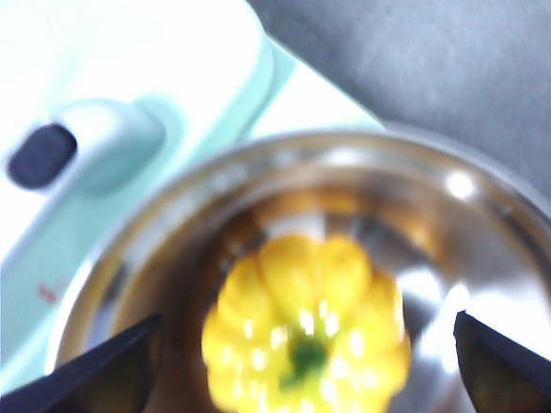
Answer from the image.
Q1. distance from fingertips to the yellow pumpkin at pixel [306, 339]?
[A] 22 mm
[B] 37 mm
A1. [A] 22 mm

